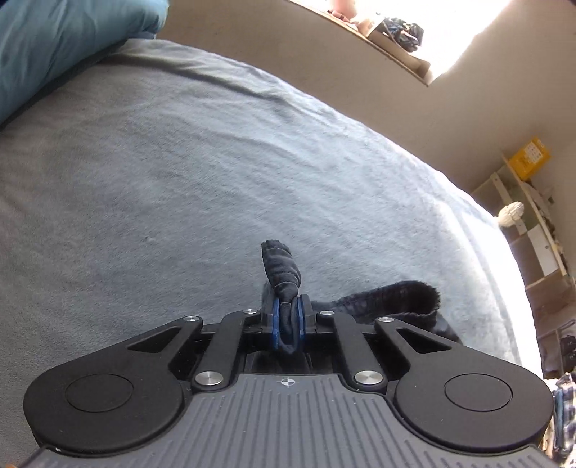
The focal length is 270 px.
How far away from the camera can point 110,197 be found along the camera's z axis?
210mm

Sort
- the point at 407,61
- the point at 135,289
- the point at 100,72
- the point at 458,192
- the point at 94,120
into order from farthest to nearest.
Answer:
the point at 407,61, the point at 458,192, the point at 100,72, the point at 94,120, the point at 135,289

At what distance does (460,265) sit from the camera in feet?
1.470

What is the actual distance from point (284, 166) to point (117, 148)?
211 mm

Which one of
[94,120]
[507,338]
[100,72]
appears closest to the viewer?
[94,120]

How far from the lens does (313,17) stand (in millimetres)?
817

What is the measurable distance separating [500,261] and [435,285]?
455 millimetres

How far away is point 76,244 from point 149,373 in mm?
188

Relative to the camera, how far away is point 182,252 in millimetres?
222

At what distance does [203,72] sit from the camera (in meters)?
0.381

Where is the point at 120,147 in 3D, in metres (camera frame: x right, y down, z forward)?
(-0.185, -0.098, 0.241)

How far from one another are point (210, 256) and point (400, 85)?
121.2 centimetres

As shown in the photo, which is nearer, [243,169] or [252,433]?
[252,433]

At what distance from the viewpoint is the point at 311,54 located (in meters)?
0.949

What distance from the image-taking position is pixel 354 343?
79 mm

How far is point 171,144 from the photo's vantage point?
279 millimetres

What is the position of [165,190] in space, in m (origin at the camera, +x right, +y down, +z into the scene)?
(-0.123, -0.046, 0.245)

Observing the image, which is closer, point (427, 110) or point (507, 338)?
point (507, 338)

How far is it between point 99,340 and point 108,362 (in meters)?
0.137

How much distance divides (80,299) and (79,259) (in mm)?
35

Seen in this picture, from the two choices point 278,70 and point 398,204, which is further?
point 278,70

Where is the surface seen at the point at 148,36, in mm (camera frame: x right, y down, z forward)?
(-279, -398, 369)

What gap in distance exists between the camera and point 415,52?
39.57 inches
